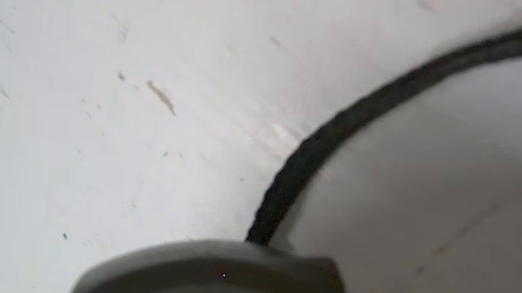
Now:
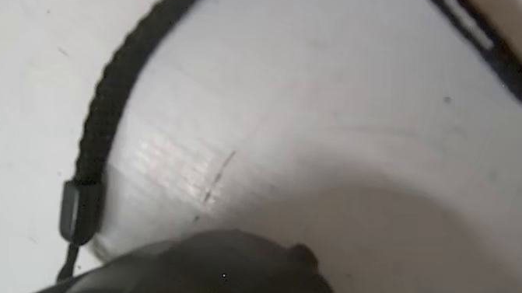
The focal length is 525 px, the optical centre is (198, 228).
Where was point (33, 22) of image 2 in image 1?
[242, 0]
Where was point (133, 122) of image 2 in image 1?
[356, 141]
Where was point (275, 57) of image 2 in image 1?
out of view
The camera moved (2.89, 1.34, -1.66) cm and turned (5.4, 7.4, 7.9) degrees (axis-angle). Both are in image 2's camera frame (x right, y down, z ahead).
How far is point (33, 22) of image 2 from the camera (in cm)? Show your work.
Same point in image 1: (242, 0)
Lens distortion: small, but non-square pixels can throw off triangulation
Depth by eye ≈ 12.3 cm
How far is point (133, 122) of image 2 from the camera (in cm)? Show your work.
Same point in image 1: (356, 141)
Lens distortion: small, but non-square pixels can throw off triangulation
Depth by eye ≈ 11.6 cm
